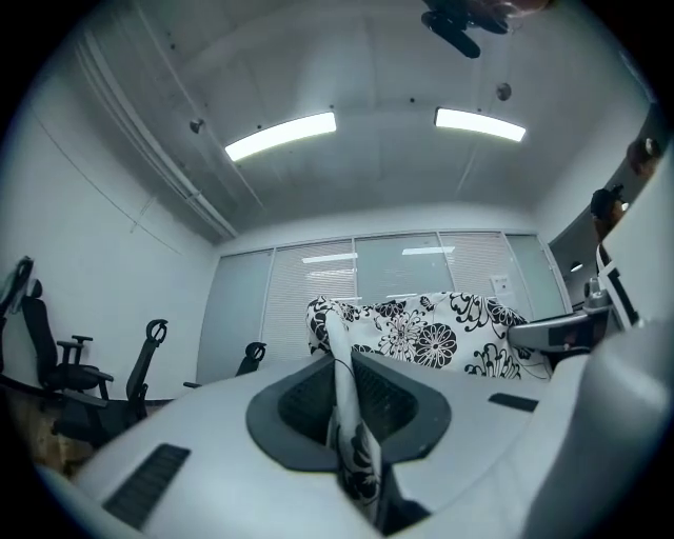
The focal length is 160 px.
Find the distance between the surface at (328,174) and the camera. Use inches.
I'd say 83.4 inches.
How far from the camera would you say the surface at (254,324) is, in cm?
Its depth is about 151.5 centimetres.
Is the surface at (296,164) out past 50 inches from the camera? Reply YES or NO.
YES
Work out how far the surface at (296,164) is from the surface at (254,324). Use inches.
83.0 inches or so.
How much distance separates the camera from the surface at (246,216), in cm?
Roughly 227.8 centimetres from the viewpoint.
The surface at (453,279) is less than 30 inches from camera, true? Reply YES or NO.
NO
